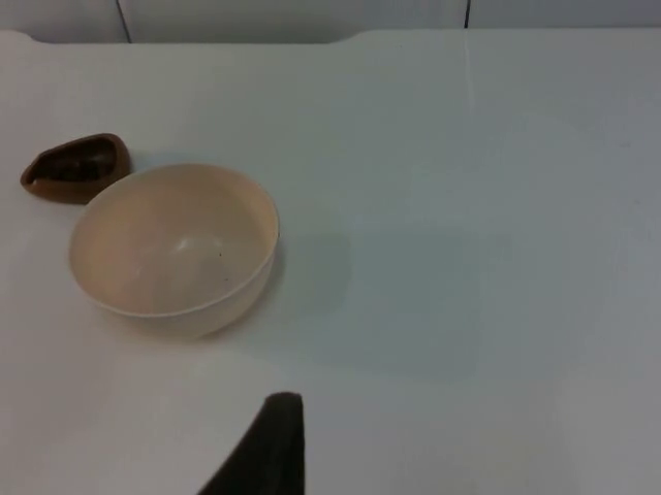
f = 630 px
What's nearer the camera in this picture, the spot at pixel [284, 199] or the spot at pixel [333, 413]?

The spot at pixel [333, 413]

What's nearer the camera in this picture, the spot at pixel [410, 355] or the spot at pixel [245, 38]?

The spot at pixel [410, 355]

What's nearer the camera in this picture, the spot at pixel [164, 186] or the spot at pixel [244, 418]?

The spot at pixel [244, 418]

If I'm looking through this camera, how far away is the spot at pixel [395, 294]?

47.9 cm

